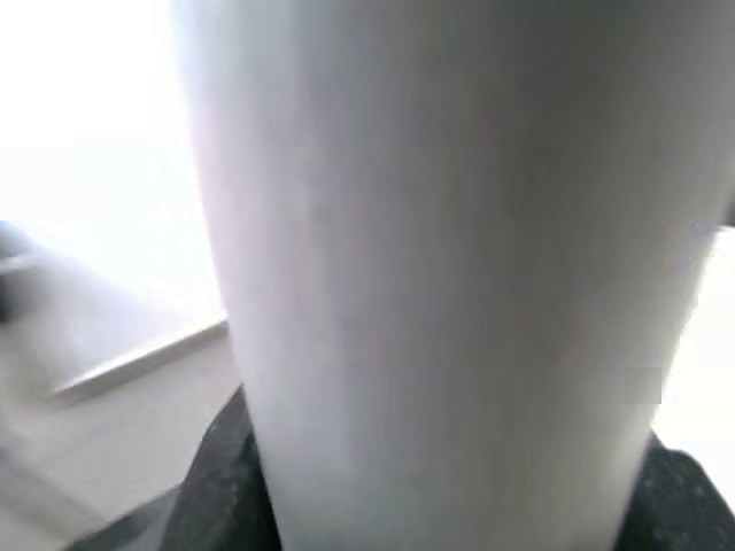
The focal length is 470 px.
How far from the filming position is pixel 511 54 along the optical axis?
3.9 cm

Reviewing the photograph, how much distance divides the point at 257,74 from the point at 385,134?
0.045 ft

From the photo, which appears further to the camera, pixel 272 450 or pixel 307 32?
pixel 272 450

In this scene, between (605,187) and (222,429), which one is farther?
(222,429)

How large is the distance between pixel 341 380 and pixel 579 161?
35 millimetres

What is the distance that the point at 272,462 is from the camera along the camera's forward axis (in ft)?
0.20

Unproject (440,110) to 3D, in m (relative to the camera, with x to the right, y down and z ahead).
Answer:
(0.006, -0.014, 0.041)

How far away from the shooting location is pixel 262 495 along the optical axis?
63 mm

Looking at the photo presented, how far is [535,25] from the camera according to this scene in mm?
38

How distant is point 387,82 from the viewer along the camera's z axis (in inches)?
1.62

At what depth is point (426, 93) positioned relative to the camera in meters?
0.04

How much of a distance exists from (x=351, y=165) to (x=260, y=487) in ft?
0.15

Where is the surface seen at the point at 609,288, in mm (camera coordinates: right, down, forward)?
(25, 2, 49)

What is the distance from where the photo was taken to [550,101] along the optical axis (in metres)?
0.04

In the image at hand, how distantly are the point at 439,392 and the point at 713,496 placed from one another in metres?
0.04

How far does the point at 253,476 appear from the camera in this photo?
0.204 feet

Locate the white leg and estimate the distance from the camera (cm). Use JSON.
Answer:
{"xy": [435, 277], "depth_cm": 4.8}
